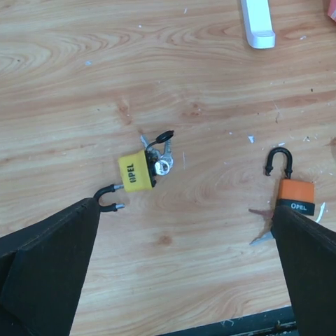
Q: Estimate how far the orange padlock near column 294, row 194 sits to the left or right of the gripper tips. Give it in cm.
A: 13.4 centimetres to the right, more or less.
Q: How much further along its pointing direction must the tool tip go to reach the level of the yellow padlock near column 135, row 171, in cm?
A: 14.7 centimetres in the pointing direction.
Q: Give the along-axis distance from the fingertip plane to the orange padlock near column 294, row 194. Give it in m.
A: Close to 0.143 metres.
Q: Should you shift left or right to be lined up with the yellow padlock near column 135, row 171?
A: From what I can see, left.
